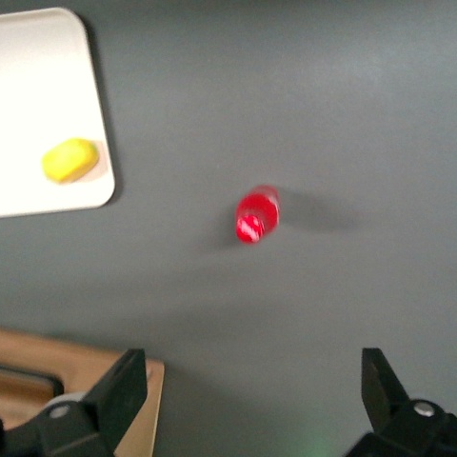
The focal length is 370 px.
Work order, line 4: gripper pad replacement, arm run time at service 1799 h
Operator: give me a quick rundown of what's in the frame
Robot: A grey surface seen from above with a small red object near the middle and a pale tray at the upper left holding a small yellow item. A brown wooden-looking object is partly in view at the lower left. Black gripper jaws show along the bottom edge.
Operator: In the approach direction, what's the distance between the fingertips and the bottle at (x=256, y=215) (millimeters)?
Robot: 233
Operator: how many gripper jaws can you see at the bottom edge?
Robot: There are two black gripper jaws.
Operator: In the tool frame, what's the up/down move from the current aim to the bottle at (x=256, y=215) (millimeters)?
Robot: up: 38
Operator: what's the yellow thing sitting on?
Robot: the pale tray
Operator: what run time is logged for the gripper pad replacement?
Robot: 1799 h
